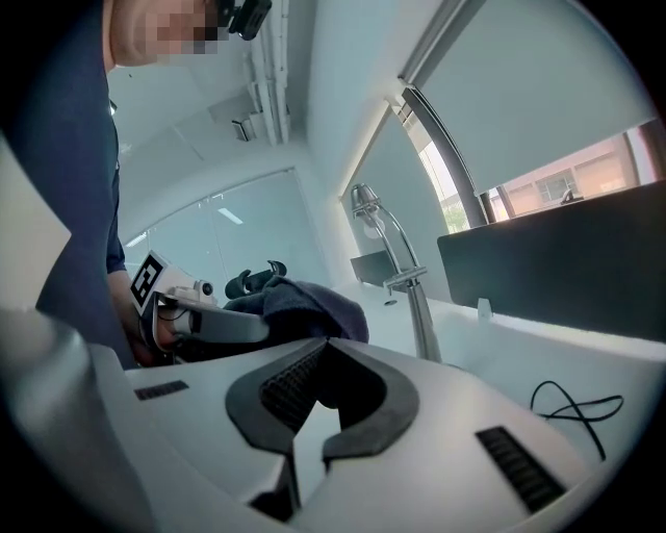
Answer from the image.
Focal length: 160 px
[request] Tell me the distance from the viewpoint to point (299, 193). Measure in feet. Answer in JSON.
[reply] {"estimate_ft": 6.2}
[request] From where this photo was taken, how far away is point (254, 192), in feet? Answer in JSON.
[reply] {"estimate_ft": 5.9}
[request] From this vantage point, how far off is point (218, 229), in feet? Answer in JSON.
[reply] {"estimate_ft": 5.6}
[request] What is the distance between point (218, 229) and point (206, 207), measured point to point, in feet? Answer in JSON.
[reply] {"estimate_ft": 1.2}
